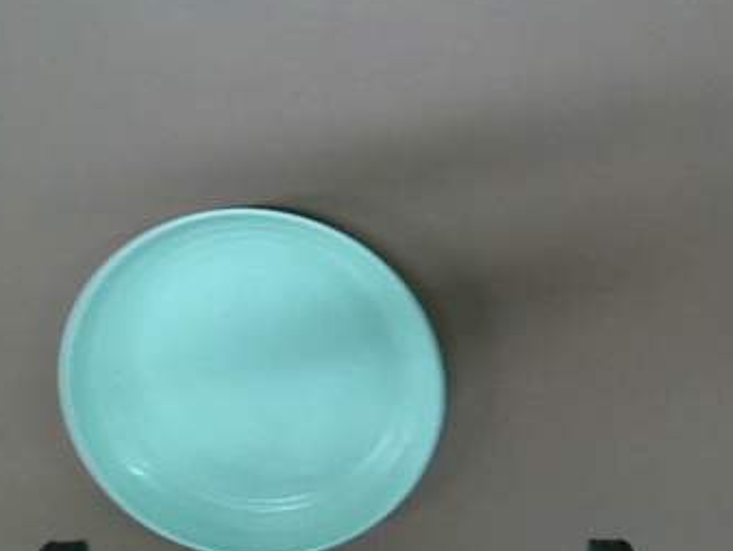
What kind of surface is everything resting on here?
A plain greyish-brown surface
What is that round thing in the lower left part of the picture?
It is a shiny turquoise plate.
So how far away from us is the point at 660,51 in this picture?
41.1 centimetres
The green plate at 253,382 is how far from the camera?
46.2 centimetres
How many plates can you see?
Just one
